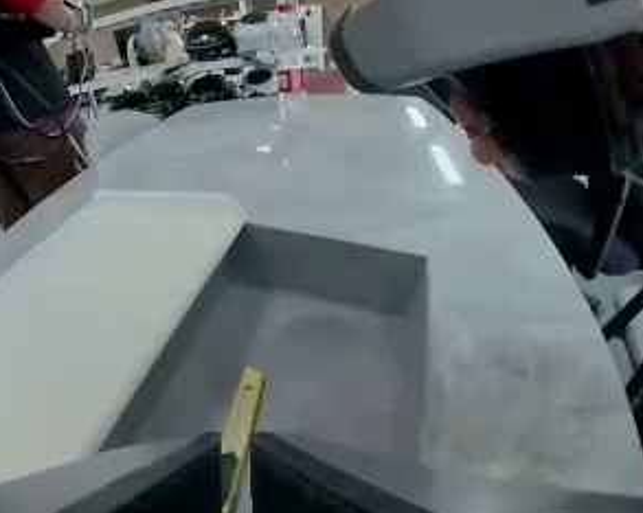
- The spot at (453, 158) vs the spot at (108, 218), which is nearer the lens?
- the spot at (108, 218)
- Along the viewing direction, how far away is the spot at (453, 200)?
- 0.390 m
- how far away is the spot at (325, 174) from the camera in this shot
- 0.447 m
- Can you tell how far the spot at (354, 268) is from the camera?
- 0.229 m
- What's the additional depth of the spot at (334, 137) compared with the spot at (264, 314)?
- 0.330 m
